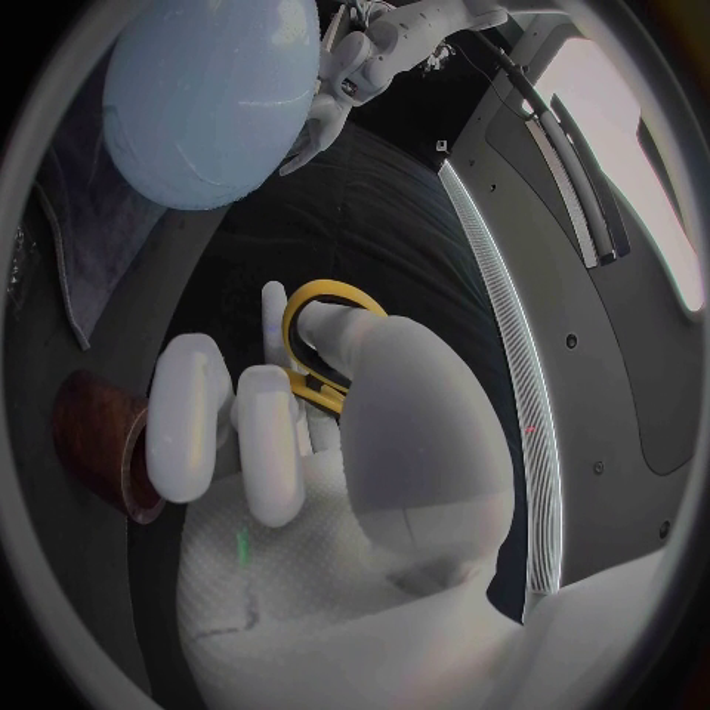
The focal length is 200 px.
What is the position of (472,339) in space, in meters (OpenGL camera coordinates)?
(0.778, 0.076, -1.124)

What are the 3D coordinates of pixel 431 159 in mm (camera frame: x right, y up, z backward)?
(1118, 2155, -2105)

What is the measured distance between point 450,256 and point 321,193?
1020mm

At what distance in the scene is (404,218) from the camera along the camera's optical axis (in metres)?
1.287

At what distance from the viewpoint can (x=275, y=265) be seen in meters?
0.736

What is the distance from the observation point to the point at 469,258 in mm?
1520

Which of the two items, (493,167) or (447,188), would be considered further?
(447,188)

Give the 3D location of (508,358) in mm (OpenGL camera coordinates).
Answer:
(1166, -26, -1198)

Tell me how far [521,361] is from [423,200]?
1385 millimetres

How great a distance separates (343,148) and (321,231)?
1.093m

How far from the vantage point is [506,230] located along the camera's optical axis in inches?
49.50

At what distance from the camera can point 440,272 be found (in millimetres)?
1217

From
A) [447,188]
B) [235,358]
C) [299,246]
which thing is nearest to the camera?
[235,358]

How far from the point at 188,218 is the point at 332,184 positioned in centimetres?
112.7

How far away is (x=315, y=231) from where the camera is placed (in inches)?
34.91

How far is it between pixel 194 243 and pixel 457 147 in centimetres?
305.2

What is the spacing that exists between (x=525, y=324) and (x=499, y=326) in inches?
8.95

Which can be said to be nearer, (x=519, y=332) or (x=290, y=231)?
(x=290, y=231)

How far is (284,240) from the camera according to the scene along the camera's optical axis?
0.796 m

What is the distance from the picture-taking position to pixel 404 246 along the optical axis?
1.147 metres

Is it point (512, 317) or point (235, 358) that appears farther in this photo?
point (512, 317)

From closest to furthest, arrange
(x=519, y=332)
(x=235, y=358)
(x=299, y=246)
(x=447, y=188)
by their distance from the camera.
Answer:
(x=235, y=358) → (x=299, y=246) → (x=519, y=332) → (x=447, y=188)

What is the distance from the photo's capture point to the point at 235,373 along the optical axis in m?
0.543
